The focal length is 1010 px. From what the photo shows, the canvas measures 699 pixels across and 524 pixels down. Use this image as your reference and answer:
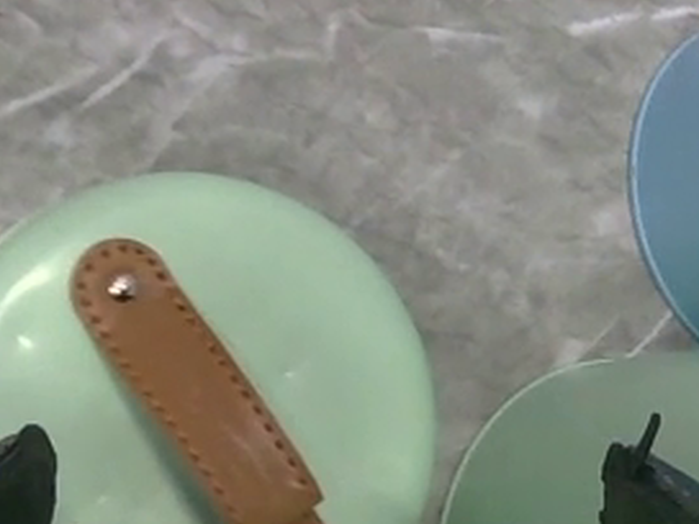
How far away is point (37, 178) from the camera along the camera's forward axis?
218mm

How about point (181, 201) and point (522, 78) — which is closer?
point (181, 201)

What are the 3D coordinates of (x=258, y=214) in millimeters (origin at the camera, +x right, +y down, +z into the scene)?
(-19, -10, 211)

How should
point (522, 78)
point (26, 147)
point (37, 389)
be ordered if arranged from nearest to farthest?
point (37, 389), point (26, 147), point (522, 78)

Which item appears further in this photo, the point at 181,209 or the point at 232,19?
the point at 232,19

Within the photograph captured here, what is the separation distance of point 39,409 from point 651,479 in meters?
0.112

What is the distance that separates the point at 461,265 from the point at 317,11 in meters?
0.071

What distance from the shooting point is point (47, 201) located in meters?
0.218

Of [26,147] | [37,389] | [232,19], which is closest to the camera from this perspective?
[37,389]

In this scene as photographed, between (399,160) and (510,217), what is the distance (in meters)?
0.033

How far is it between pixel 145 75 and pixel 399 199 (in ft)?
0.219

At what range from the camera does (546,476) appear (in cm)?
21.0

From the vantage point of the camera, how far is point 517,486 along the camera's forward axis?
21.8 cm

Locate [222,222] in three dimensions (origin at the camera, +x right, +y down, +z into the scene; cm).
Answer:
(-2.6, -0.8, 20.6)

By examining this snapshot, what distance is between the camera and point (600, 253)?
0.270 metres

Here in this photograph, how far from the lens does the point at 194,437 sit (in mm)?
183

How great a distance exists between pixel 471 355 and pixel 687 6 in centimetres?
12.6

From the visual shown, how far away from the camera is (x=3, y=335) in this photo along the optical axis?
185mm

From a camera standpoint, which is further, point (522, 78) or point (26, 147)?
point (522, 78)

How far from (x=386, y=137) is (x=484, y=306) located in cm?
4.9

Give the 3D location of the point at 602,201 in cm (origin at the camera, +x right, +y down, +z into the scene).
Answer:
(6.8, -1.6, 27.3)

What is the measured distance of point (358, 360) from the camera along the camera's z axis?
212 mm

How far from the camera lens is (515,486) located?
0.718ft
